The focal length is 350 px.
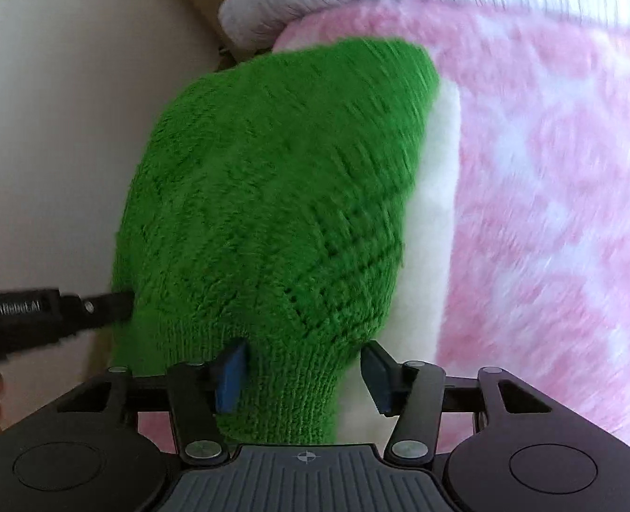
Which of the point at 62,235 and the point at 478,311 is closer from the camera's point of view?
the point at 478,311

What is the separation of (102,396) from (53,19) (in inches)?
55.62

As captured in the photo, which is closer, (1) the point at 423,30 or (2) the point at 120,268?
(2) the point at 120,268

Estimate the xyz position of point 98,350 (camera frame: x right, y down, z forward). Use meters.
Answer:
(-0.837, 0.364, 1.135)

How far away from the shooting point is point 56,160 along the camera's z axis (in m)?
0.934

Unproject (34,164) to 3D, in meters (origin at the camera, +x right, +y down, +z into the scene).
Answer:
(-0.923, -0.308, 0.852)

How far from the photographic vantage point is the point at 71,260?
1.031 meters

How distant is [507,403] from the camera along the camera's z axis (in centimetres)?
7.3

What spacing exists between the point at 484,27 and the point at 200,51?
162.0 cm

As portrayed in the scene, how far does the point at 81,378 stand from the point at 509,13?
5.113 feet

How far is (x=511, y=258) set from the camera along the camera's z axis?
0.754ft

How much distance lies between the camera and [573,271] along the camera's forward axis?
20.9 centimetres

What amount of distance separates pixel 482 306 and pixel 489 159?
0.426 feet

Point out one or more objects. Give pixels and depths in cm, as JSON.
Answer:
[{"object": "pale wall", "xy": [25, 126], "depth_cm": 79.3}]

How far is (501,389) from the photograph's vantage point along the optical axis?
7.8cm

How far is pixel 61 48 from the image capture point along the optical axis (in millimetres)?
836

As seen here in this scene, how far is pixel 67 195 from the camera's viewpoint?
99.7cm

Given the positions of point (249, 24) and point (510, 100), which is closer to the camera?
point (510, 100)
